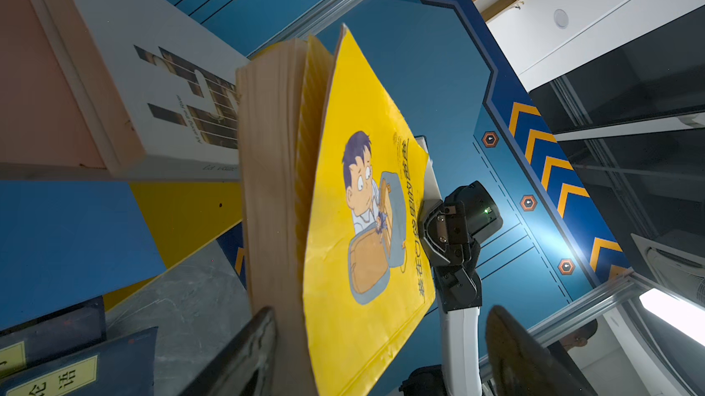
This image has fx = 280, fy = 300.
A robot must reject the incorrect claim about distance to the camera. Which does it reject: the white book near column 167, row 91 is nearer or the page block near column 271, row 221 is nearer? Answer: The white book is nearer
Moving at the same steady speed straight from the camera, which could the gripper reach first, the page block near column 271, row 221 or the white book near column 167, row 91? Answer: The page block
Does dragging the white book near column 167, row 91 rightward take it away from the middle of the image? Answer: No
